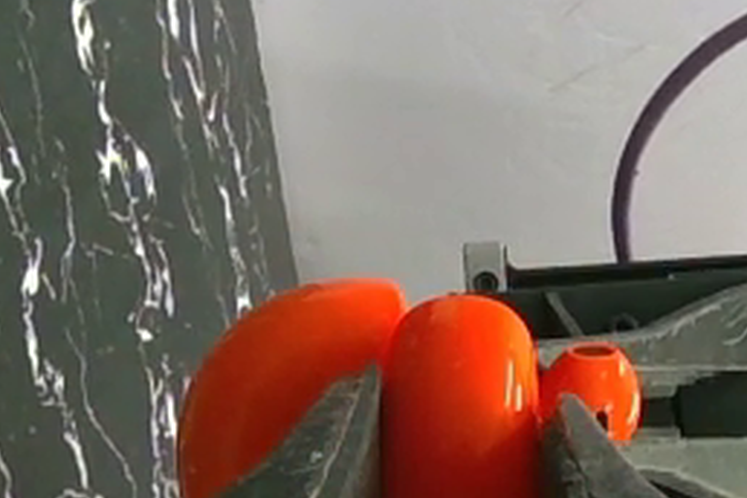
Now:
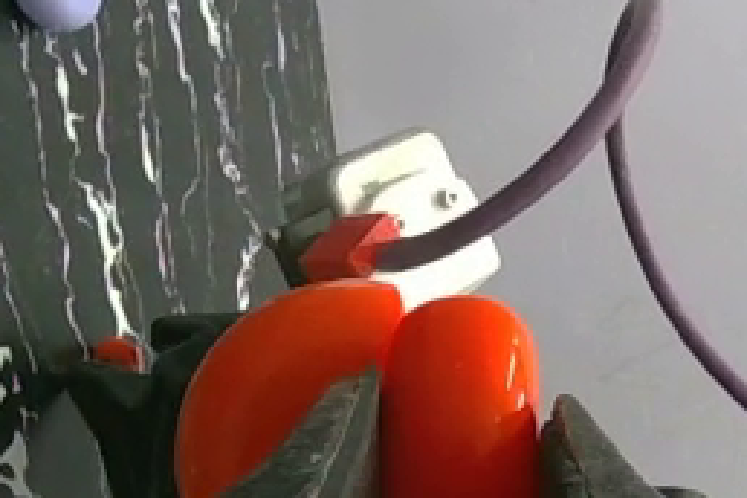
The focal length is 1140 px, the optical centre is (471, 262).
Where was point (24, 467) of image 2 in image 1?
out of view
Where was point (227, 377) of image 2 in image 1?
moved
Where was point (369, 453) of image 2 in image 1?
on the gripper
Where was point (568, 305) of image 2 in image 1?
out of view
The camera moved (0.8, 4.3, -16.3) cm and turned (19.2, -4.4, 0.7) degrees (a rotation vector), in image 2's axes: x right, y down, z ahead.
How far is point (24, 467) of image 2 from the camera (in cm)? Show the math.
Match in image 1: out of view, so can't triangulate
Depth by eye: about 37.5 cm
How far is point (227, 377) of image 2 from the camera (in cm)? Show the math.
Match in image 1: it moved, so can't triangulate
Depth by eye: about 15.1 cm
